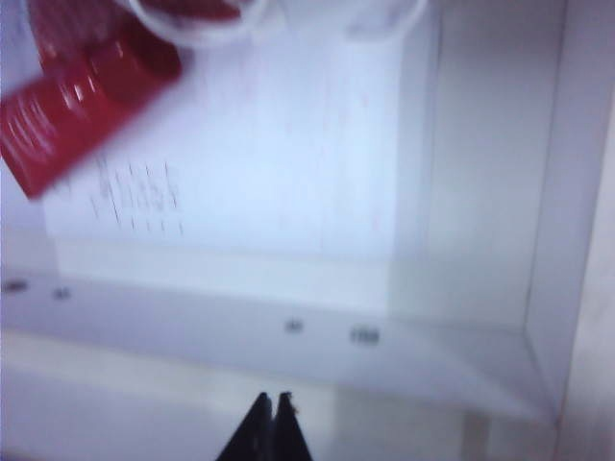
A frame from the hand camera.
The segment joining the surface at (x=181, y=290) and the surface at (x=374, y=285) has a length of 10 cm.
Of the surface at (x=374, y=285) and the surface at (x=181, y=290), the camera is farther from the surface at (x=181, y=290).
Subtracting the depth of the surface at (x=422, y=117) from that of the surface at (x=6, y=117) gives 3 cm.
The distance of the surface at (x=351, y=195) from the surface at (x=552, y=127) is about 8 cm.
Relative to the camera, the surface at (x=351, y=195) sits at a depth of 20 cm.
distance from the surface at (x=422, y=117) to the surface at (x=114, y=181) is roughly 16 cm
